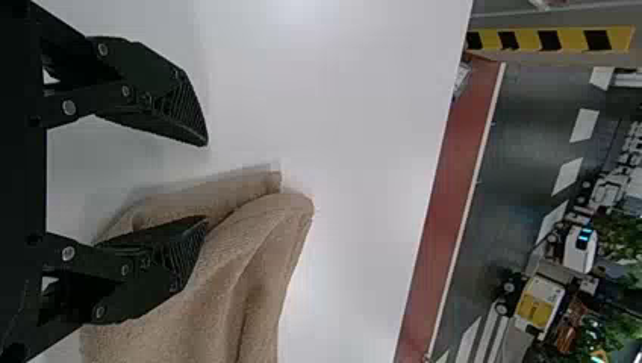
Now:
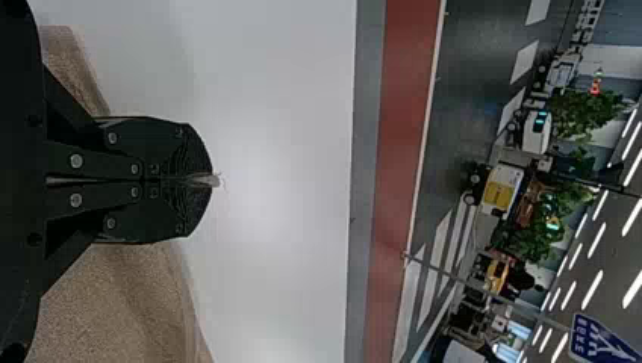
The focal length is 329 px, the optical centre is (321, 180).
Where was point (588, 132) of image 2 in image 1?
[638, 259]
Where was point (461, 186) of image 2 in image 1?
[493, 293]
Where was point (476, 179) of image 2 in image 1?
[510, 287]
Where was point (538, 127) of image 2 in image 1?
[581, 244]
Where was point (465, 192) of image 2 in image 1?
[497, 300]
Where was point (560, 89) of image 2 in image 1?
[607, 209]
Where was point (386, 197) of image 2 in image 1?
[414, 291]
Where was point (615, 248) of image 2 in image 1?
out of view
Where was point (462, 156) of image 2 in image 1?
[497, 261]
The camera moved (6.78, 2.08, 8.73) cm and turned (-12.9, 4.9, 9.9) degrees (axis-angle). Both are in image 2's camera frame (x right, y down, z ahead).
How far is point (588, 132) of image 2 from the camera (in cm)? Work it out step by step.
In image 1: (638, 259)
Lens distortion: small
Corrected for the turn = (638, 259) rotated by (12.9, -4.9, -9.9) degrees = (587, 132)
Shift in x = 587 - 588 = -1 px, too small to triangulate
Depth: about 722.8 cm
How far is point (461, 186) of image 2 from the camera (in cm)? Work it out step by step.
In image 1: (493, 293)
Lens distortion: small
Corrected for the turn = (493, 293) rotated by (12.9, -4.9, -9.9) degrees = (462, 186)
Shift in x = 462 - 461 = 1 px, too small to triangulate
Depth: about 492.3 cm
